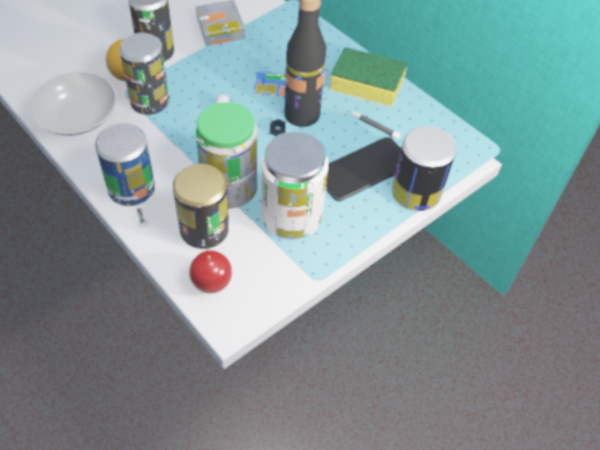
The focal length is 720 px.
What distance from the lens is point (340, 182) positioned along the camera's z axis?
1.112 meters

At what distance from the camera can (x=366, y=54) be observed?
1238 mm

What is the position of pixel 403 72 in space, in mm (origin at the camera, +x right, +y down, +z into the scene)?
(167, -249, 1217)

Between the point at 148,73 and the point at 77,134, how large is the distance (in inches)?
5.87

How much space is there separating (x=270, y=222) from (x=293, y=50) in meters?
0.257

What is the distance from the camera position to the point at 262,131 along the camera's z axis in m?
1.180

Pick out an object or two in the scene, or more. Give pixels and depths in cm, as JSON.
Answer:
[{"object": "can", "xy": [153, 15], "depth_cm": 118.1}, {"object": "box", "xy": [220, 22], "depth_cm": 129.5}, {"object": "bowl", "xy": [73, 103], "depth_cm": 120.0}, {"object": "sponge", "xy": [368, 76], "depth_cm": 120.7}]

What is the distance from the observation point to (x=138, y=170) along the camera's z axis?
40.26 inches

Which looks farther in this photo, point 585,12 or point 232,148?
point 585,12

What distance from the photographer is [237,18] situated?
1302 mm

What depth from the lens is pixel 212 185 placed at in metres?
0.970

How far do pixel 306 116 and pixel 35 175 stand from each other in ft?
3.513

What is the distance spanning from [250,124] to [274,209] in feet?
0.395

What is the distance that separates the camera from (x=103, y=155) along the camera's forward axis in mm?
996

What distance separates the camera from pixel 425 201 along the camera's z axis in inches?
42.14

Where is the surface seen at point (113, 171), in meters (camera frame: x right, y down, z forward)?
(-0.264, -0.076, 1.012)
